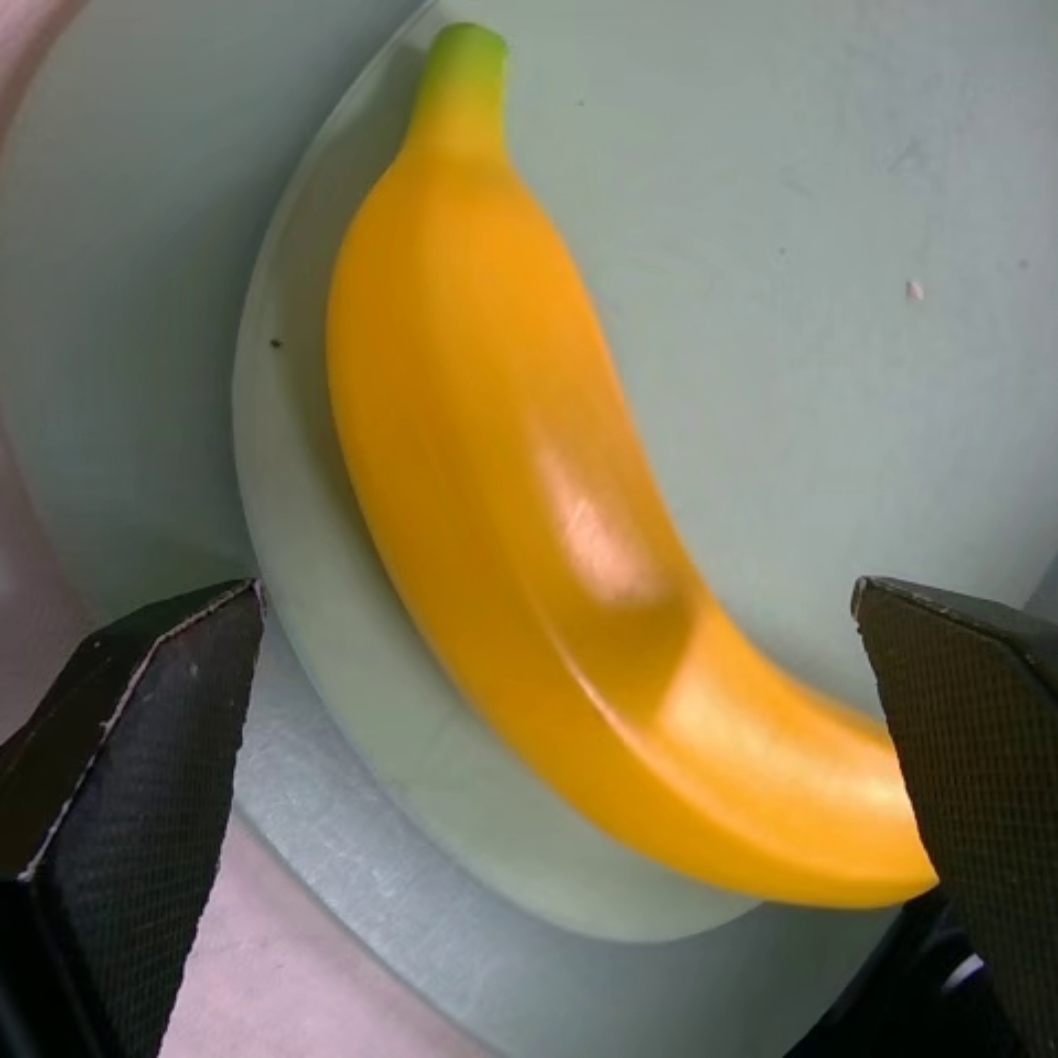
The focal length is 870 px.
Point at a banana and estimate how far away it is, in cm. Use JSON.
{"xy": [543, 574], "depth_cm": 10.0}
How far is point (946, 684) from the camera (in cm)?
8.3
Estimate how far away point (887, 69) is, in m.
0.17
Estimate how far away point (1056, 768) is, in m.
0.07
